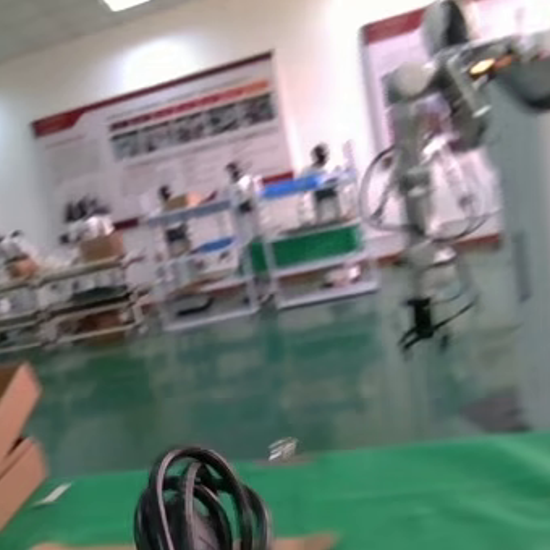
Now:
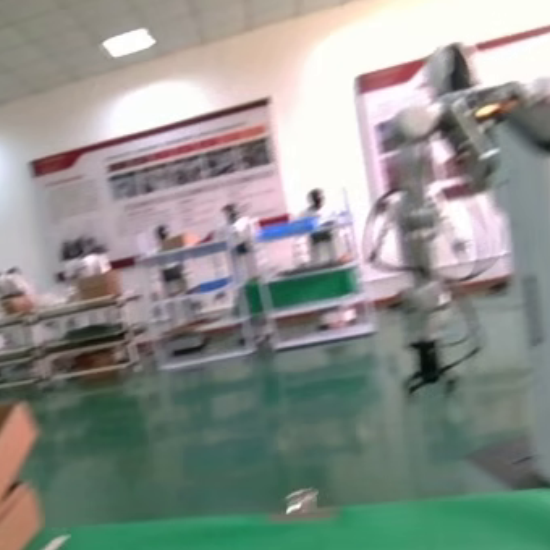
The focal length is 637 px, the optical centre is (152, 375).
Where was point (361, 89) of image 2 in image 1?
[366, 40]
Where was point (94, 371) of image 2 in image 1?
[100, 332]
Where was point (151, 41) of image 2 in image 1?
out of view
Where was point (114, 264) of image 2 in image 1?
[117, 225]
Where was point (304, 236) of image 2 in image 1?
[309, 194]
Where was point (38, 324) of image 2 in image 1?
[43, 287]
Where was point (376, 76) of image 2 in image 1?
[381, 26]
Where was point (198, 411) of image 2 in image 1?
[203, 370]
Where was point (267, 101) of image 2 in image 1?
[271, 53]
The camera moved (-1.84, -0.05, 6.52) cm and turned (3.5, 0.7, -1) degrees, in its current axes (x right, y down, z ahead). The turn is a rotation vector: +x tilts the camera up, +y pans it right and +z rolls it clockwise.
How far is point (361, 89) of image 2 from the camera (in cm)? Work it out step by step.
In image 1: (366, 40)
Lens distortion: small
Corrected for the turn = (366, 40) rotated by (-3.5, -0.7, 1) degrees = (357, 93)
Shift in x = 357 - 361 = -4 px, too small to triangulate
Depth ≈ 630.6 cm
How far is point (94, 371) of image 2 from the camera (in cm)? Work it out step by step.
In image 1: (100, 332)
Lens distortion: small
Corrected for the turn = (100, 332) rotated by (-3.5, -0.7, 1) degrees = (93, 370)
Shift in x = 93 - 94 = -1 px, too small to triangulate
Depth ≈ 648.5 cm
